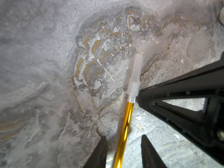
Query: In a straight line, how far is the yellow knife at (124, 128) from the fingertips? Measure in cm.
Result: 1.0 centimeters
